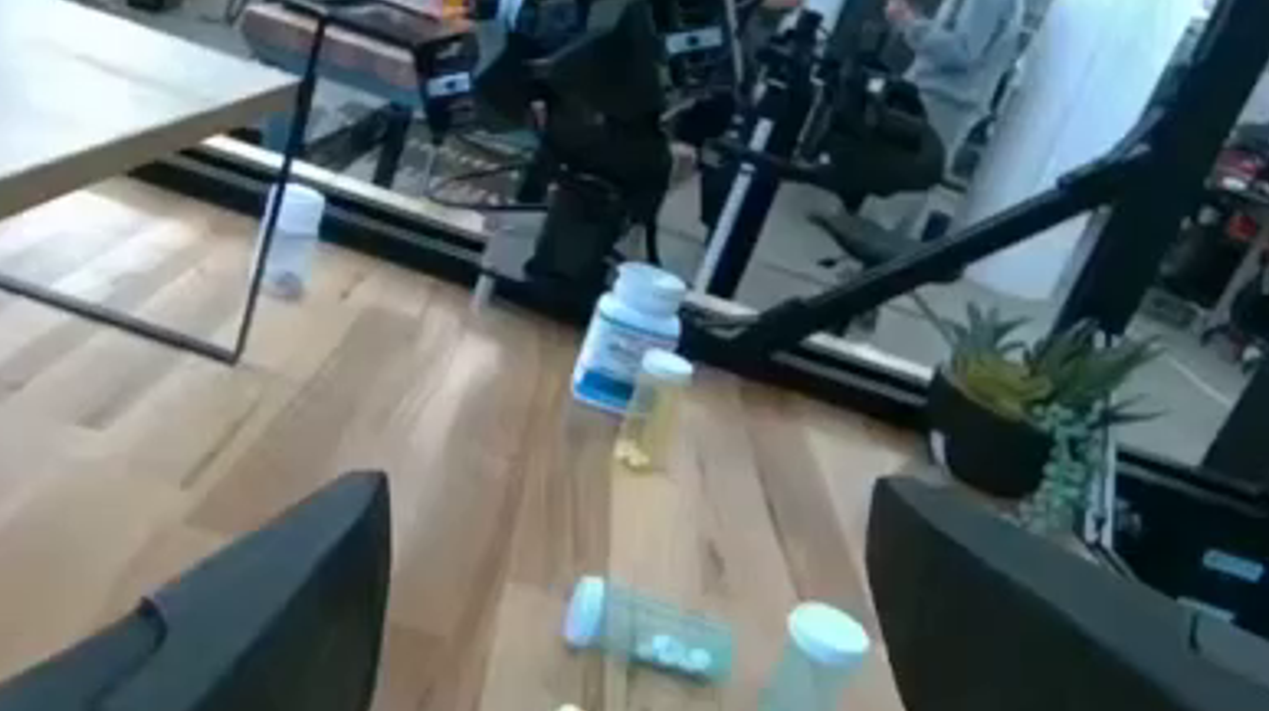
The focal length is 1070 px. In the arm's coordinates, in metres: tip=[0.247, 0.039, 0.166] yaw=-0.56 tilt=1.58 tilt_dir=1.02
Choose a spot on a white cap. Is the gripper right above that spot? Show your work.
White cap: at (827, 634)
Going straight down, the gripper lands: below the image
Gap right in the image ≈ 0.121 m
Gap up in the image ≈ 0.204 m
Image right, in the arm's axes = (cos(yaw), sin(yaw)) = (cos(-0.56), sin(-0.56)) = (0.847, -0.531)
Image up, in the arm's axes = (-sin(yaw), cos(yaw)) = (0.531, 0.847)
Move = gap right · image right + gap up · image up = 0.121 · (0.847, -0.531) + 0.204 · (0.531, 0.847) = (0.211, 0.109) m
New position = tip + move = (0.247, 0.039) + (0.211, 0.109) = (0.458, 0.148) m
Length of the move = √(0.211² + 0.109²) = 0.237 m
Lined up (within 0.02 m)? 0.237 ≥ 0.02, so no
